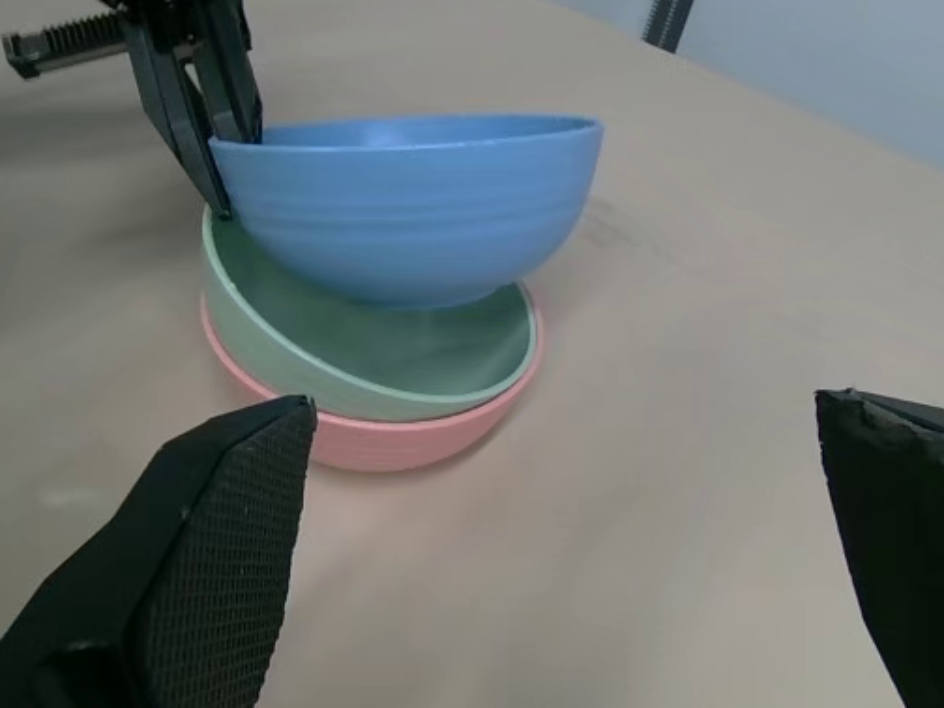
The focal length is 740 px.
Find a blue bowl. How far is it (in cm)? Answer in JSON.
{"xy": [405, 214], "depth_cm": 22.4}
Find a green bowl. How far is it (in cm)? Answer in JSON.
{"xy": [422, 369], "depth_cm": 31.1}
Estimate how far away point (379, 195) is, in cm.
22.1
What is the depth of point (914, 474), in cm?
7.5
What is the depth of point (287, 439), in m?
0.091
